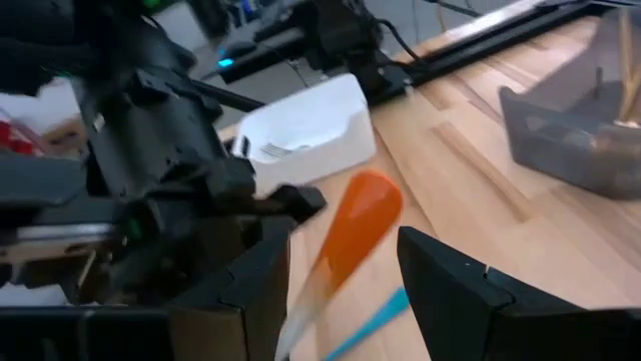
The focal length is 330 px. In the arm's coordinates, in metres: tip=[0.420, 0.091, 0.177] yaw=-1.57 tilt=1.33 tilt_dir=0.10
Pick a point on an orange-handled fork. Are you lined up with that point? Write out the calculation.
Orange-handled fork: at (352, 233)
Spot straight below the gripper: (349, 237)
Offset right in the picture ≈ 0.002 m
Offset up in the picture ≈ -0.001 m
Picture right, in the arm's axes = (cos(yaw), sin(yaw)) = (cos(-1.57), sin(-1.57)) = (0.001, -1.000)
Picture up, in the arm's axes = (-sin(yaw), cos(yaw)) = (1.000, 0.001)
Move = offset right × picture right + offset up × picture up = 0.002 × (0.001, -1.000) + (-0.001) × (1.000, 0.001) = (-0.001, -0.002) m
Goal = tip + move = (0.420, 0.091) + (-0.001, -0.002) = (0.419, 0.089) m
Length of the move = √((-0.001)² + (-0.002)²) = 0.002 m
Lined up (within 0.02 m)? 0.002 < 0.02, so yes
